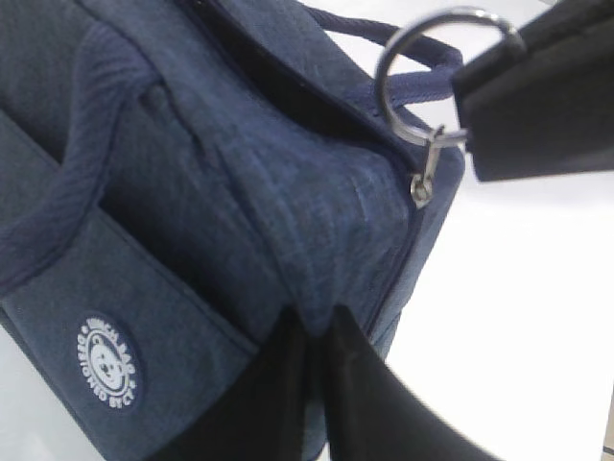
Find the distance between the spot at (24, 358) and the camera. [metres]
0.247 metres
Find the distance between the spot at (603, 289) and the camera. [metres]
0.352 metres
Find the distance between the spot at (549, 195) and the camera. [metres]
0.405 metres
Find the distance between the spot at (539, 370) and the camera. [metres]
0.300 metres
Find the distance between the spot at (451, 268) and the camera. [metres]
0.338 metres
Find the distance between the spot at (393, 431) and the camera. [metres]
0.067 metres
